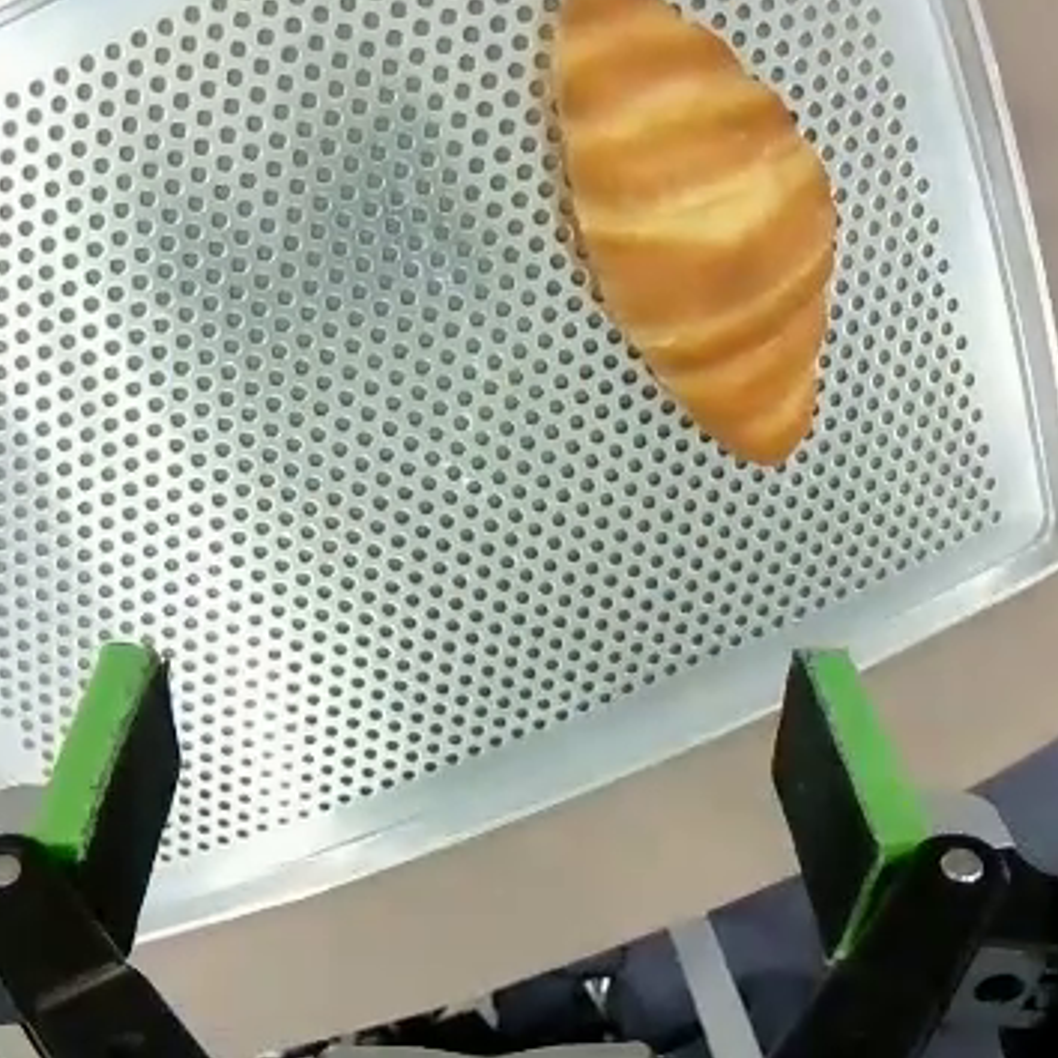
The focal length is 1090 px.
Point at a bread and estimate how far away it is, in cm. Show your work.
Pixel: (694, 213)
Edge pixels: (586, 273), (811, 148)
Size in pixels = √((811 − 586)² + (273 − 148)²) = 257 px
Physical size ≈ 6.9 cm
Distance from the camera = focal length × physical size / size in pixels = 1090 × 6.9 / 257 = 29.3 cm
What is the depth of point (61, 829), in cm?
9.9
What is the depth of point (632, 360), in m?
0.330
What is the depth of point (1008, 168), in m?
0.315
